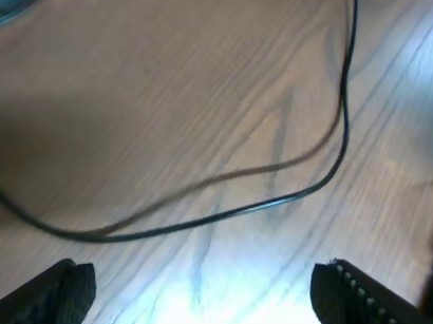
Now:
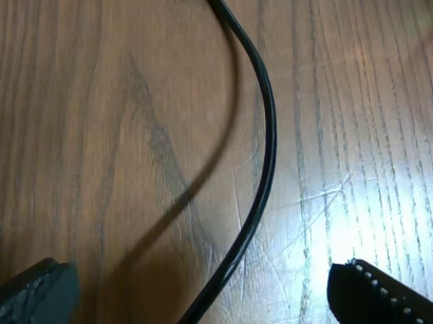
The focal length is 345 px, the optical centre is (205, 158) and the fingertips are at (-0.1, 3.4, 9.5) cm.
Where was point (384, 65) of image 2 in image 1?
[400, 180]
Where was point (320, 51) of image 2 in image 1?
[374, 152]
